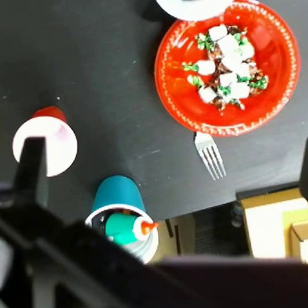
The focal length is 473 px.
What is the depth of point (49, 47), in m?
0.650
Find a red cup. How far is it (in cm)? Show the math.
Position in the image: (56, 150)
Edges: (27, 121), (66, 169)
Size in pixels = √((66 − 27)² + (169 − 121)²) = 62 px
Actual size ≈ 8.4 cm
Distance from the camera = focal length × actual size / size in pixels = 473 × 8.4 / 62 = 64.1 cm
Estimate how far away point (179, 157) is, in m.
0.691
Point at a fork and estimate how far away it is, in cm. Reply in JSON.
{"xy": [210, 155], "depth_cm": 68.6}
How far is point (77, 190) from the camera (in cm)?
71.7
